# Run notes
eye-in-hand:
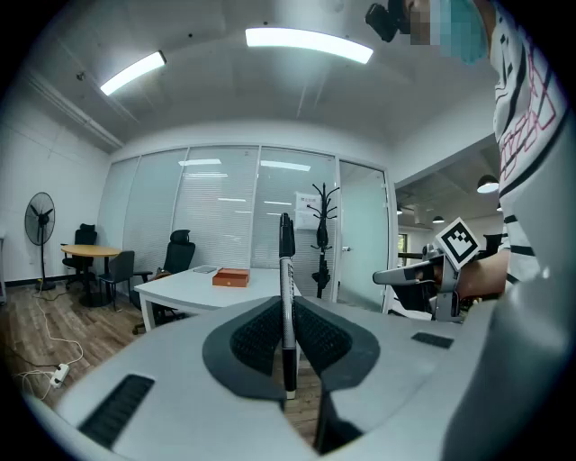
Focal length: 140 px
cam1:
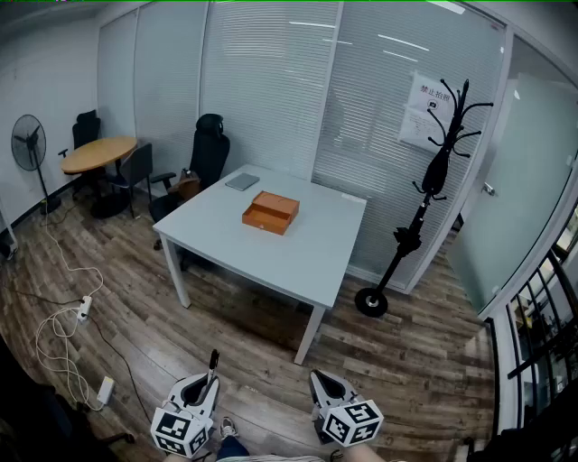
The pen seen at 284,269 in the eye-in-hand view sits 0.11 m from the camera.
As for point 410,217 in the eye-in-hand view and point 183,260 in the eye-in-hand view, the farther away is point 410,217 in the eye-in-hand view.
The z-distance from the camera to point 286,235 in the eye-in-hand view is 0.13 m.
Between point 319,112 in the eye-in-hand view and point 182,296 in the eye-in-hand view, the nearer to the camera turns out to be point 182,296 in the eye-in-hand view.
